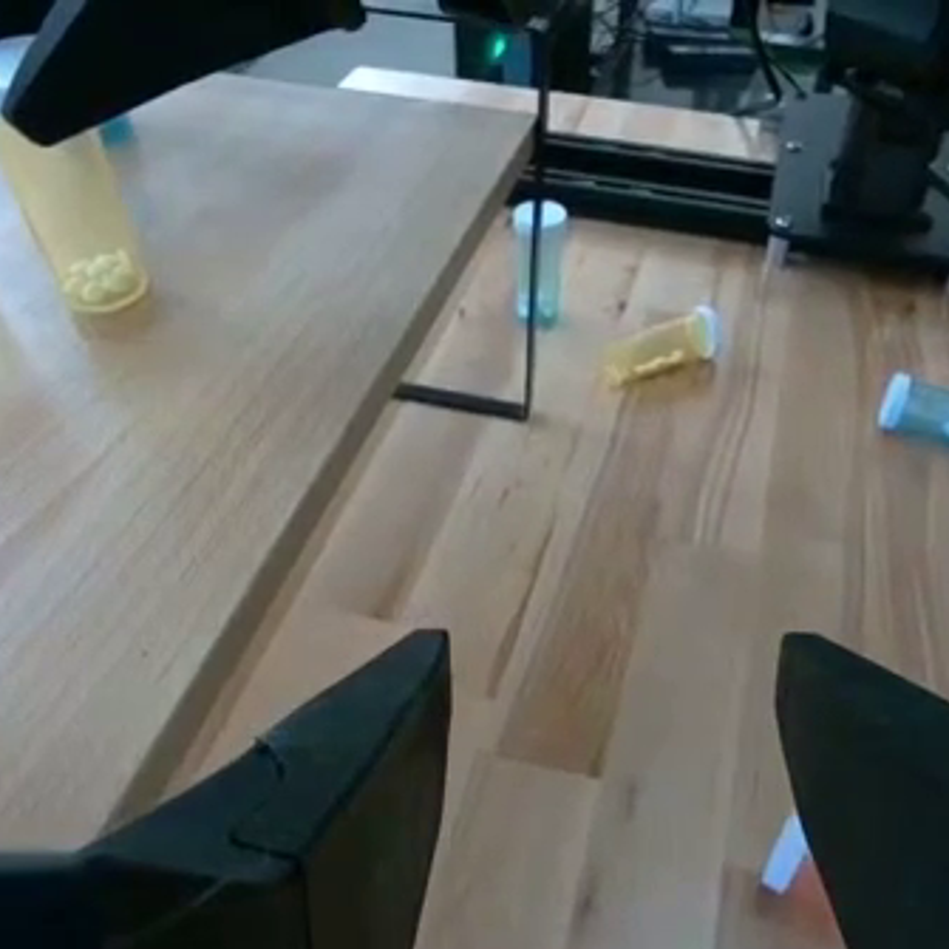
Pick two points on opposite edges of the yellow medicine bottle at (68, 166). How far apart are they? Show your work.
Actual size ≈ 2.5 cm
Edges: (15, 197), (104, 147)
Size in pixels = √((104 − 15)² + (197 − 147)²) = 102 px
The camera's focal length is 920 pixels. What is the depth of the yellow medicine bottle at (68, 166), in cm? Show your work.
Distance from the camera = focal length × actual size ÷ size in pixels = 920 × 2.5 ÷ 102 = 22.5 cm
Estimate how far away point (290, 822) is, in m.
0.062
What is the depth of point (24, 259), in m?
0.261
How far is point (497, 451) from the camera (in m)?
0.425
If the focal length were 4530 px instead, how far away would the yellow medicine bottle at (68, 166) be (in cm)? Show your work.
Distance from the camera = focal length × actual size ÷ size in pixels = 4530 × 2.5 ÷ 102 = 111.0 cm
